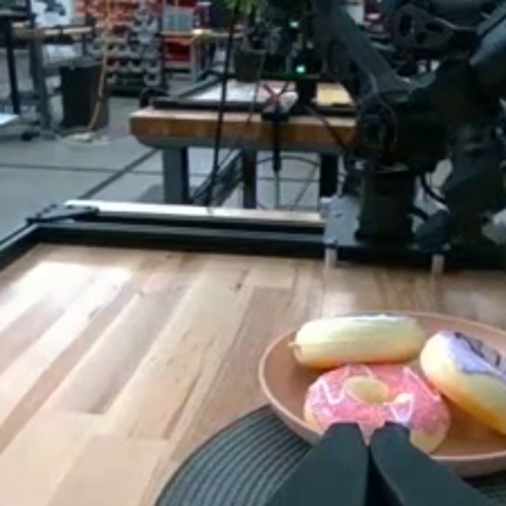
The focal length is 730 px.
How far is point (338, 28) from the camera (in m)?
0.715
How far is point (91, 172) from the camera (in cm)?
391.6
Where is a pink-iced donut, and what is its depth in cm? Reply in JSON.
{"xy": [369, 396], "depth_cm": 40.2}
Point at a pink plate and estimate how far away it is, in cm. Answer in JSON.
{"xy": [477, 453], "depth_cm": 39.7}
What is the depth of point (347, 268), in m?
0.724
